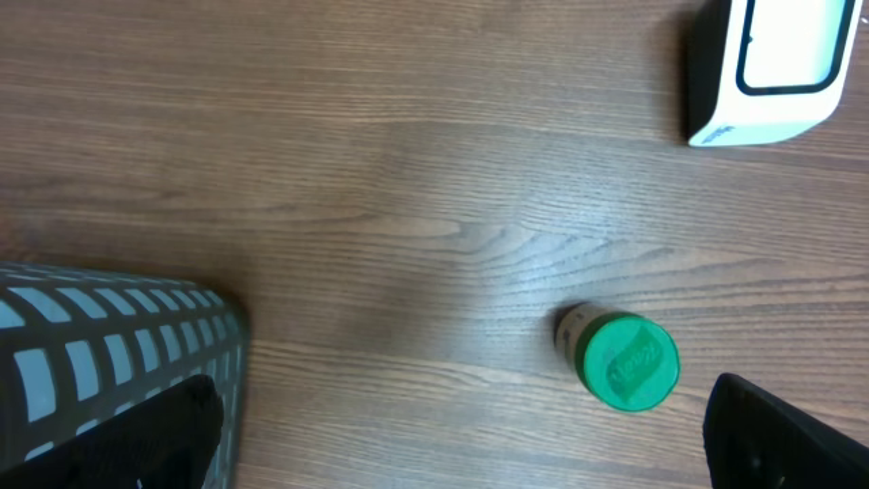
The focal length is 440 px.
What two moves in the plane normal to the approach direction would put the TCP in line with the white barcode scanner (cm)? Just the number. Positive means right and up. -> 23.7, 6.3
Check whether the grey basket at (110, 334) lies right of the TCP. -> no
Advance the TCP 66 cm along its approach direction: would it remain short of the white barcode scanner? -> no
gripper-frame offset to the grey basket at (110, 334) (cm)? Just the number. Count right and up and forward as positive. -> -14.8, -5.2, 9.1
